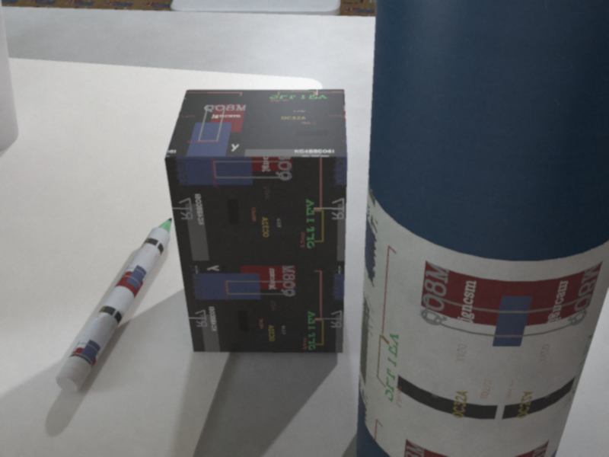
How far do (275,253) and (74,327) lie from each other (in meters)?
0.136

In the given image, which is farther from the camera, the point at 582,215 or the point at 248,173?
the point at 248,173

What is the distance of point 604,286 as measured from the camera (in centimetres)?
24.6

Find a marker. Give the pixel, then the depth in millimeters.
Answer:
[113, 310], 409 millimeters

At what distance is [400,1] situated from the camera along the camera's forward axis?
0.198 meters

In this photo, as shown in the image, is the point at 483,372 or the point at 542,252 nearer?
the point at 542,252

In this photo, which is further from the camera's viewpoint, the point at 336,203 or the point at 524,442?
the point at 336,203

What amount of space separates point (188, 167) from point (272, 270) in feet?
0.224

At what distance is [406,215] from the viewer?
23.2 cm

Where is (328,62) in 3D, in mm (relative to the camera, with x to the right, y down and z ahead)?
(22, -154, 689)

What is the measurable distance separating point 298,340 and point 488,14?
9.59 inches

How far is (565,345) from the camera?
0.251 m

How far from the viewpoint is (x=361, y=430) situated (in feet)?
1.064

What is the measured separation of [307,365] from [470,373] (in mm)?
155

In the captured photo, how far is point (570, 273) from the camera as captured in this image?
0.228 m

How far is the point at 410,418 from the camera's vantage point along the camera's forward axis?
28.0 centimetres

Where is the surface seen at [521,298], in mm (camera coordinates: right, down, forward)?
(67, 21, 230)

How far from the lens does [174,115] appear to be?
1.992ft
